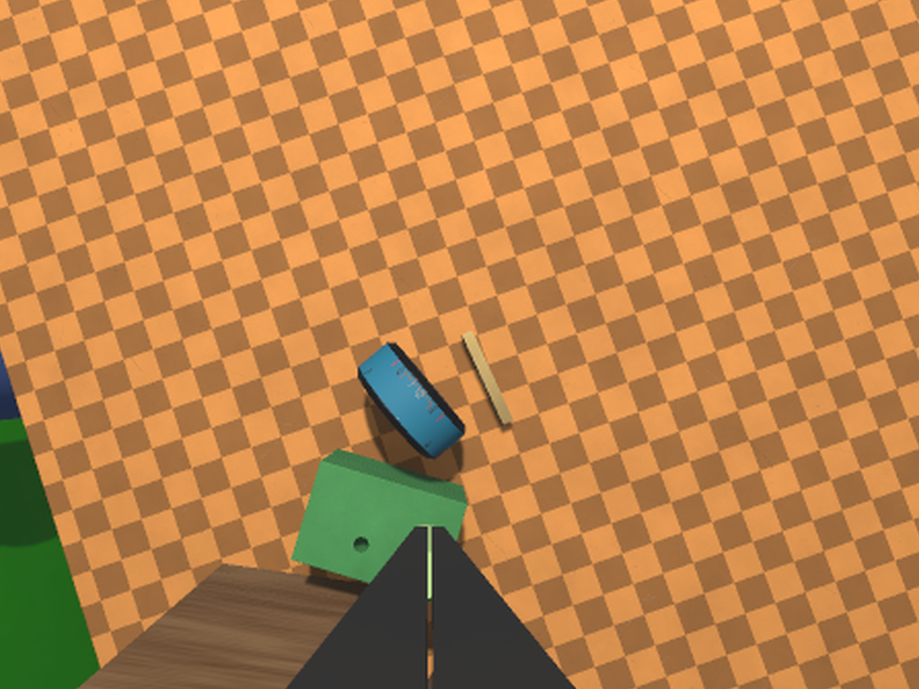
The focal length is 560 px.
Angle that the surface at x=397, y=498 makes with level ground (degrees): 1°
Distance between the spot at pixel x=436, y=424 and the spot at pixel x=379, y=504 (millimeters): 67 mm
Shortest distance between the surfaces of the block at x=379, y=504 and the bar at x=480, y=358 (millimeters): 57 mm
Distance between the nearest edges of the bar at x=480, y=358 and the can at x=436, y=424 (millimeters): 29 mm
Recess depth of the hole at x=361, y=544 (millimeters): 14 mm
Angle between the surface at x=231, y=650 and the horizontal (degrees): 90°
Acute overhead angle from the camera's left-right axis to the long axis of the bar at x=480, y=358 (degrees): 65°
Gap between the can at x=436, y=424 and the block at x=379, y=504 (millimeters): 19 mm
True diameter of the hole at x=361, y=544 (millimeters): 10 mm
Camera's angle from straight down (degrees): 4°
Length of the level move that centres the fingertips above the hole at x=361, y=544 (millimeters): 86 mm
